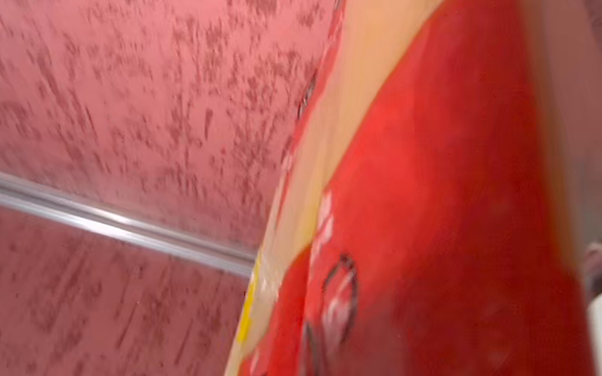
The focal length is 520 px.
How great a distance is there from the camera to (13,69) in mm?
557

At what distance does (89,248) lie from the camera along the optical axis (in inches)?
34.19

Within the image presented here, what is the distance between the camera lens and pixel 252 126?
0.544 m

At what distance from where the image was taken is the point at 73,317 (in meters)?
0.828

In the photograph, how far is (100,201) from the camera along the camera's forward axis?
851mm

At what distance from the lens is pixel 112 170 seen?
730 mm

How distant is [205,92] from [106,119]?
15.6cm

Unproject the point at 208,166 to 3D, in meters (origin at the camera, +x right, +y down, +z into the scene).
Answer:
(-0.109, -0.029, 0.649)

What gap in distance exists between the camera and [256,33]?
1.372 feet

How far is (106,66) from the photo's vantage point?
20.17 inches

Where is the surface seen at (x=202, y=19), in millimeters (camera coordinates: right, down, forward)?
(-79, -131, 419)

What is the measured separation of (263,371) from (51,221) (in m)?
0.837

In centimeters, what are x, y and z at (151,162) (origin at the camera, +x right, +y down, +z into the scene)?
(-18.5, -3.5, 68.0)

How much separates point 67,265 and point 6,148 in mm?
194

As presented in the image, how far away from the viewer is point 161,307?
85.6 centimetres

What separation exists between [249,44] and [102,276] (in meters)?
0.549

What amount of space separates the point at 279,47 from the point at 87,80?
22.5 cm
